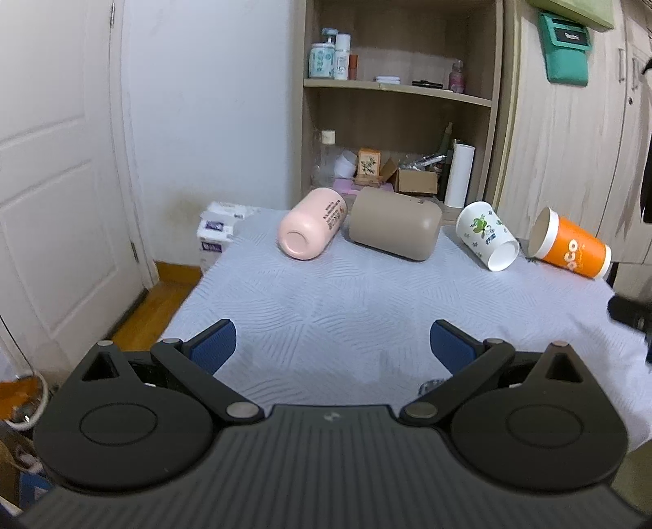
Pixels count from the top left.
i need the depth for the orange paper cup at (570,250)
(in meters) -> Roughly 0.339 m from the viewpoint.
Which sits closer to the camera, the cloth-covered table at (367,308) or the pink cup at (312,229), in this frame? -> The cloth-covered table sits closer.
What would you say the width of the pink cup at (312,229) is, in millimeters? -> It's about 60 mm across.
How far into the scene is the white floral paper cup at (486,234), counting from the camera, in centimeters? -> 35.4 cm, roughly.
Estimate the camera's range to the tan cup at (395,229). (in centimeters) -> Close to 35.7 cm.
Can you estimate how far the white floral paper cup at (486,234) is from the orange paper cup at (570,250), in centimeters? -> I'd say 14.9 cm.
